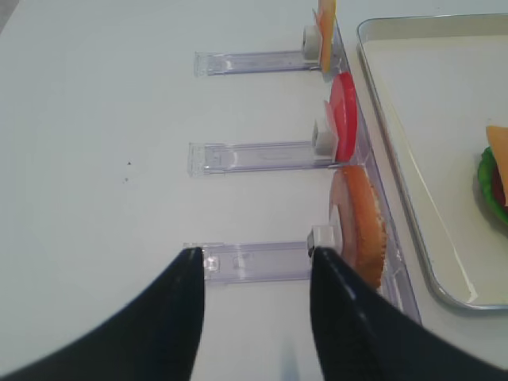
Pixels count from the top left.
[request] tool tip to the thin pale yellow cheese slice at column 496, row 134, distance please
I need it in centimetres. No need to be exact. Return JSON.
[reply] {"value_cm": 32}
